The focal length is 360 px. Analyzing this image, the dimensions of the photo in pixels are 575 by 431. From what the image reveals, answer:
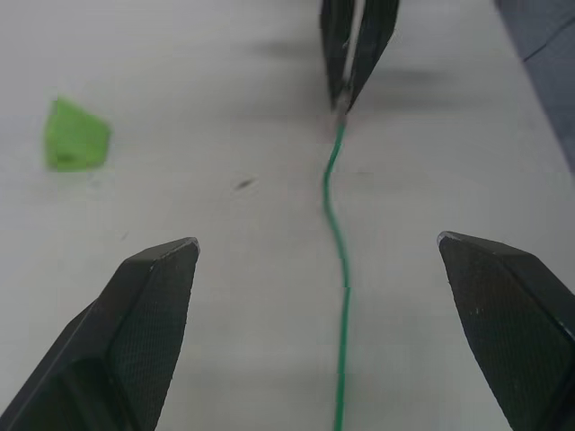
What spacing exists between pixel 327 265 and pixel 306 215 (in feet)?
0.09

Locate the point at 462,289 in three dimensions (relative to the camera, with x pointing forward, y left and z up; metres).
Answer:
(0.090, -0.045, -0.019)

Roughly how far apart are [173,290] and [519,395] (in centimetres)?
7.4

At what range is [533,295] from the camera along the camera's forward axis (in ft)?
0.21

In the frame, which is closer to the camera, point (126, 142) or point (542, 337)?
point (542, 337)

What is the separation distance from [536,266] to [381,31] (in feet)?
0.40

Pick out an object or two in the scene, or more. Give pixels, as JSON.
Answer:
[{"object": "lace", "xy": [334, 225]}]

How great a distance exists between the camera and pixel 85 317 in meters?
0.06

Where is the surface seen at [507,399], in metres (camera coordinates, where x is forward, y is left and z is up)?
(0.071, -0.044, -0.037)

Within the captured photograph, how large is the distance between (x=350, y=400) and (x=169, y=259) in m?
0.09

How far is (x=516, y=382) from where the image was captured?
6.8 centimetres

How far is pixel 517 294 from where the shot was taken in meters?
0.07

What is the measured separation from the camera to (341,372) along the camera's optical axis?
13.3 cm

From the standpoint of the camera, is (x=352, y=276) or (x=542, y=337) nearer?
(x=542, y=337)

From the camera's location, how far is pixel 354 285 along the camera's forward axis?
0.492 feet

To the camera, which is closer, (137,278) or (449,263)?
(137,278)

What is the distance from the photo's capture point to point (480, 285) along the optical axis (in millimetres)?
81

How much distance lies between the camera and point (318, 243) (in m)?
0.16
